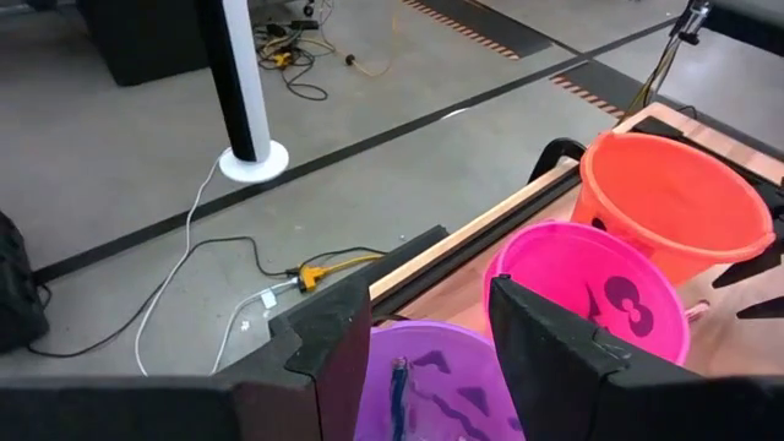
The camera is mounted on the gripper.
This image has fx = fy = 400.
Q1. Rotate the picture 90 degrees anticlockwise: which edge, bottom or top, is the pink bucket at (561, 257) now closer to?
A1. top

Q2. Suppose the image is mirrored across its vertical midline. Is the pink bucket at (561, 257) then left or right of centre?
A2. left

